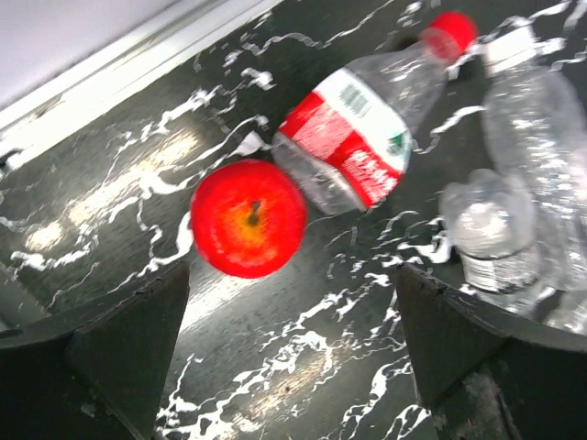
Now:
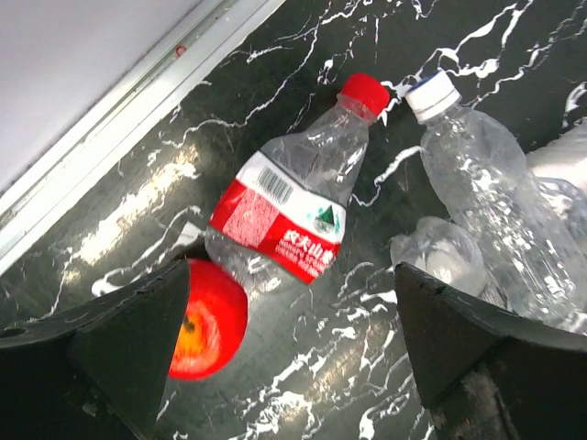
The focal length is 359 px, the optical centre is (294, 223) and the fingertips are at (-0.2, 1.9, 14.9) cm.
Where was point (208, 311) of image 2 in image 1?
[275, 205]
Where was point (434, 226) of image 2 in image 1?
[489, 178]
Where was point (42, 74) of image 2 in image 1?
out of view
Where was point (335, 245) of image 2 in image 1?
[399, 173]
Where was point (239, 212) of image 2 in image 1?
[312, 124]
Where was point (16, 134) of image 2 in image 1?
out of view
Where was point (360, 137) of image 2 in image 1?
[437, 77]
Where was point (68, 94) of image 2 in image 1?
out of view
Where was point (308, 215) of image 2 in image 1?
[382, 135]
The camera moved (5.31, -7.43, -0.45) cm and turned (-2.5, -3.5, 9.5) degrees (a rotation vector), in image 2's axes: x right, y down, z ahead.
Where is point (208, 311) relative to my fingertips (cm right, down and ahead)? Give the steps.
Same point in image 1: (275, 205)
Lens distortion: small
Without the rotation = (275, 205) rotated by (2.5, 3.5, -9.5) degrees = (293, 191)
Disparity in y = 191 - 311 = -120 px
Pixels from centre = 191 - 223 = -32 px
Depth = (focal length * move down - pixels from centre * move ahead) / disparity = (359 * (-7.43) - (-32) * (-0.45)) / (-120) = (-2667.37 - 14.4) / (-120) = -2681.77 / (-120) = 22.3 cm
Right of the camera = (x - centre x) * depth / focal length = (208 - 294) * 22.3 / 359 = -5.3 cm
Down from the camera = (y - centre y) * depth / focal length = (311 - 223) * 22.3 / 359 = 5.5 cm
From the fingertips = (right, down, depth) - fingertips = (-5.3, 5.5, 22.3) - (-0.2, 1.9, 14.9) = (-5.1, 3.6, 7.4) cm
Would the fingertips close on that exact spot? no
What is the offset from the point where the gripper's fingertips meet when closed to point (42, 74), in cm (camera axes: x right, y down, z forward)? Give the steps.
Same point in image 1: out of view, so can't triangulate
Depth: about 19.4 cm
Right of the camera: about -13.8 cm
Down from the camera: about -8.2 cm
From the fingertips = (right, down, depth) - fingertips = (-13.8, -8.2, 19.4) - (-0.2, 1.9, 14.9) = (-13.6, -10.1, 4.5) cm
Would the fingertips close on that exact spot? no
